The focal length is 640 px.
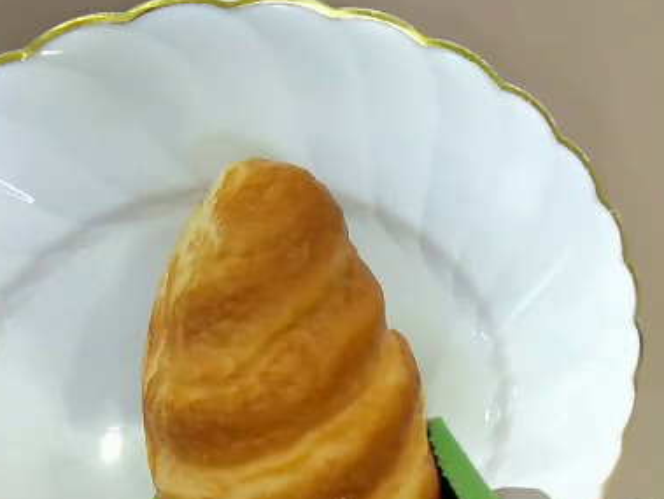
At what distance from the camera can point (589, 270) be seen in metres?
0.156

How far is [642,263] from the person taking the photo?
0.179 m

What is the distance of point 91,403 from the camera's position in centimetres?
14.2

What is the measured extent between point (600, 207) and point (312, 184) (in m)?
0.081

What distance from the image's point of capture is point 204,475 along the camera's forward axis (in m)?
0.096

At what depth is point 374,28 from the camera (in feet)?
0.404

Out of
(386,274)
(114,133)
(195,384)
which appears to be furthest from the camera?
(386,274)

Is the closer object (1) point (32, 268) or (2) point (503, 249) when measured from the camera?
(1) point (32, 268)

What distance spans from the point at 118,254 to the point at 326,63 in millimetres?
60

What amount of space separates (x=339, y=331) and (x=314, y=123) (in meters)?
0.049

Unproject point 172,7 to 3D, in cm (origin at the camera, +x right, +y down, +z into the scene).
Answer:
(-3.0, -4.7, 11.3)

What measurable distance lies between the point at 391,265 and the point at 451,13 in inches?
2.41

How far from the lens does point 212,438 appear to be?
3.77 inches

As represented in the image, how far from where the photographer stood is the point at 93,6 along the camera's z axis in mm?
121

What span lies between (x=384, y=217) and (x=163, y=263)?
0.050m

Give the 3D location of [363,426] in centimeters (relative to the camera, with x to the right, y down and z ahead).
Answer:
(0.6, 2.9, 10.2)

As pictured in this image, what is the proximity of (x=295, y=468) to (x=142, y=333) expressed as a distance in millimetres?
59

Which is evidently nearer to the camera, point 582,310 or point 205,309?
point 205,309

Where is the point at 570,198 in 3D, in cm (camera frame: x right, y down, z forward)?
(5.8, -1.3, 14.7)

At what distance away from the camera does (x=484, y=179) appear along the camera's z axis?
0.467ft

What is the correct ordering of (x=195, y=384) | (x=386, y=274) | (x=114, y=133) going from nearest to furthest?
(x=195, y=384)
(x=114, y=133)
(x=386, y=274)

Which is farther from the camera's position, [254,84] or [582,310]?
[582,310]

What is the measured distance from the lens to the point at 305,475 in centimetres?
9.6
